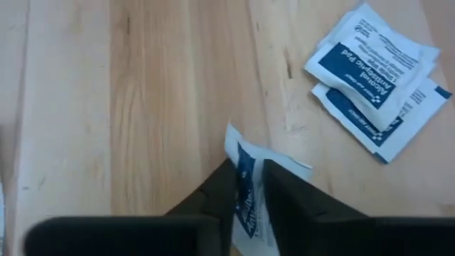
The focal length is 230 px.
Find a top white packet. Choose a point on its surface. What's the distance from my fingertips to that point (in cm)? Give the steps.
Where the fingertips would meet: at (250, 168), depth ≈ 10.9 cm
Top white packet: at (367, 61), depth ≈ 8.6 cm
Forward = object depth − fingertip depth = 8.6 − 10.9 = -2.3 cm
Right of the fingertips ≈ 4.2 cm
Down from the fingertips ≈ -4.4 cm
Straight-line distance = √(forward² + right² + down²) = √((-2.3)² + 4.2² + (-4.4)²) = 6.5 cm
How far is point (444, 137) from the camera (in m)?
0.085
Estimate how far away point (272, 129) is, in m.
0.084
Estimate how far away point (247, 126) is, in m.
0.084
